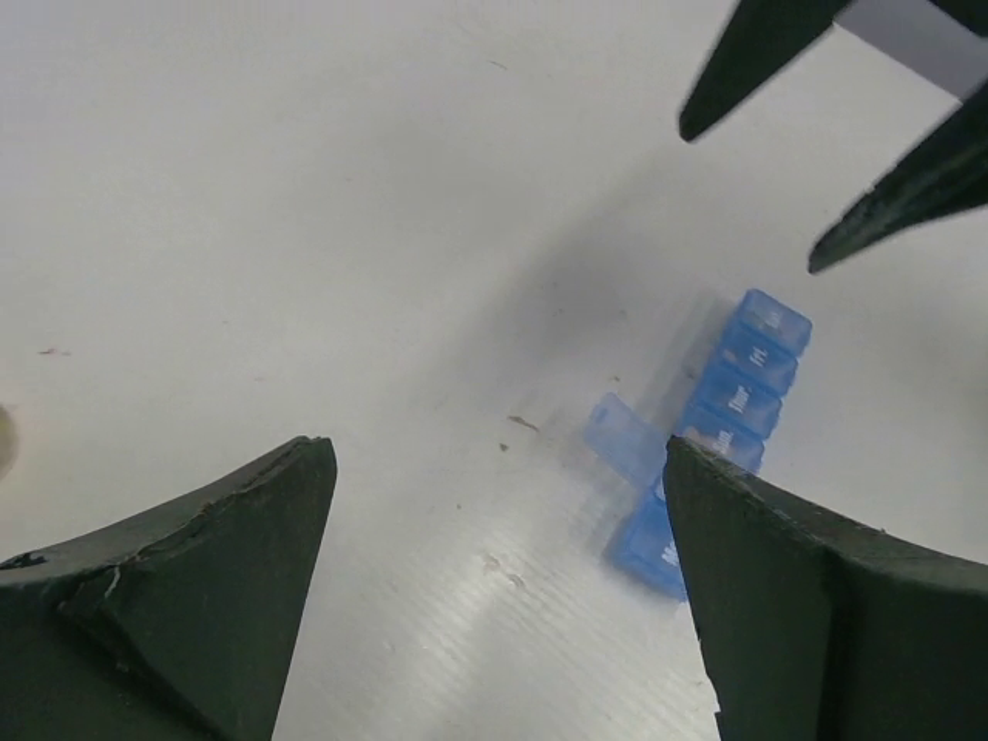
(1) Horizontal alignment with the blue organiser strip near (732, 409) requires moving which way, left or right?
Solution: right
(2) If I'm looking through this camera, how far away is the blue organiser strip near (732, 409)?
Solution: approximately 289 mm
